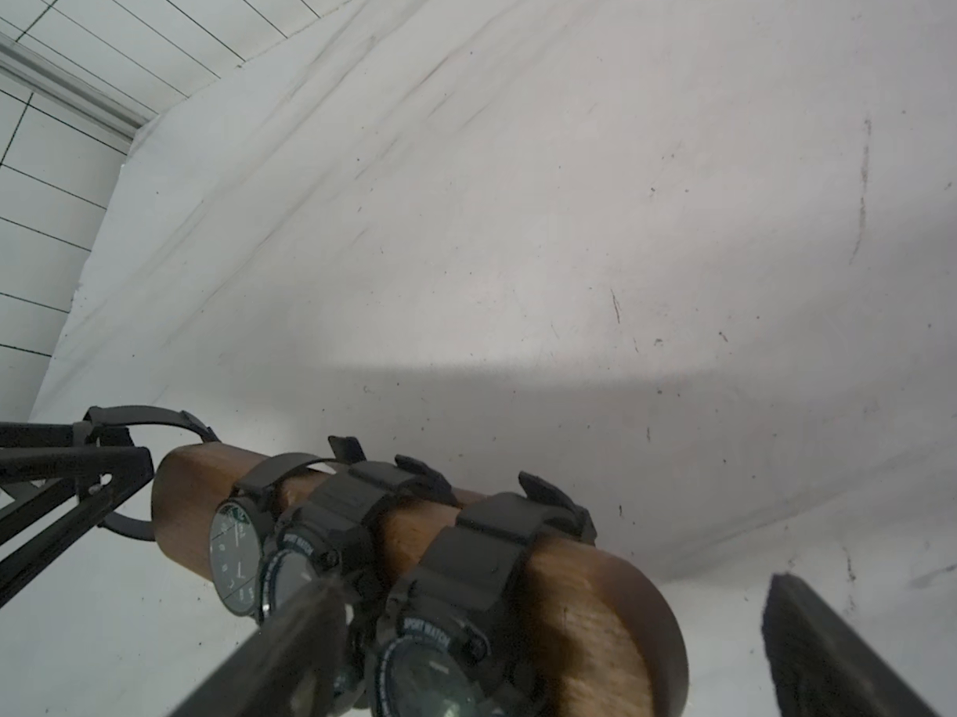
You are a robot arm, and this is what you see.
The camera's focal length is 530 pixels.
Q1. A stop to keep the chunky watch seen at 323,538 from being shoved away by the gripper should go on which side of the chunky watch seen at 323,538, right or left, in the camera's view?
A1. left

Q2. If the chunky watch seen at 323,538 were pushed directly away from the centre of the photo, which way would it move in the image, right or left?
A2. left

